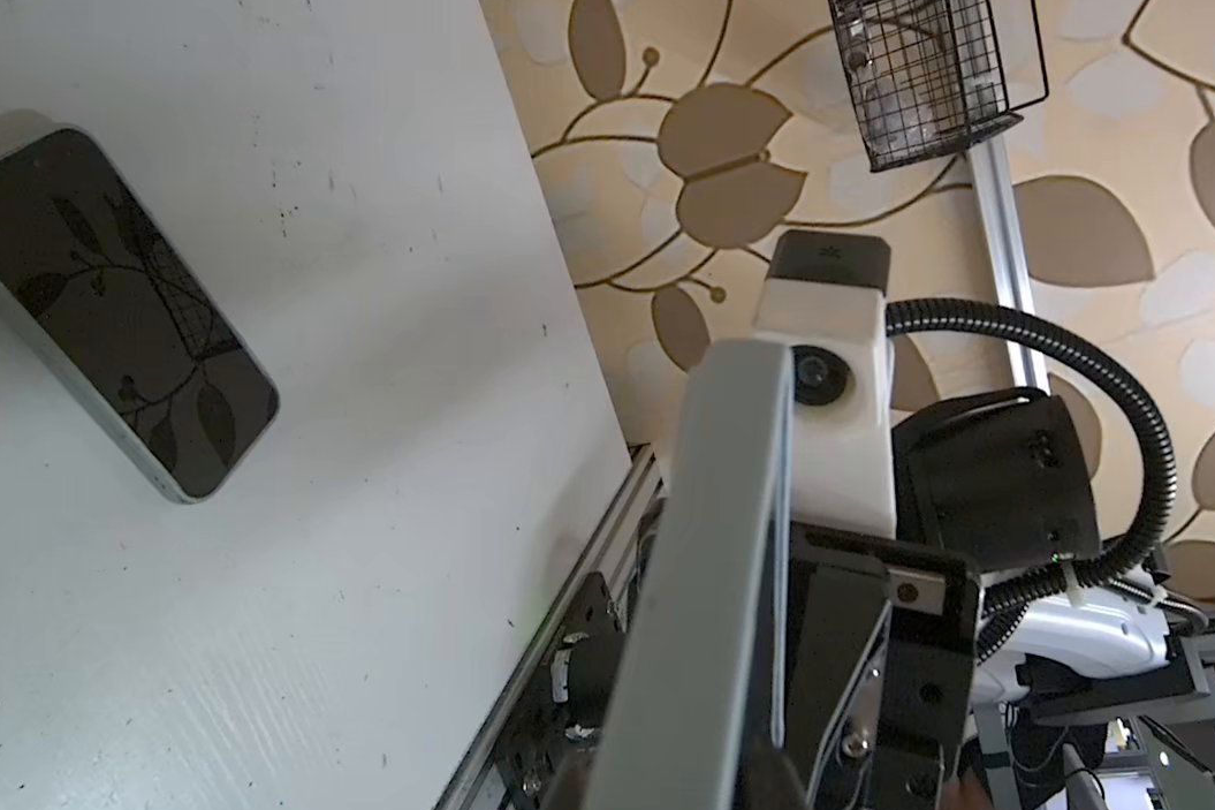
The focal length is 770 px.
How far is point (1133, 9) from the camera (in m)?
0.640
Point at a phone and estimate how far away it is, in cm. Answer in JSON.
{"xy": [105, 311], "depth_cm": 31.9}
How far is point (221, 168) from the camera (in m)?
0.399
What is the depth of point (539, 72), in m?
0.778
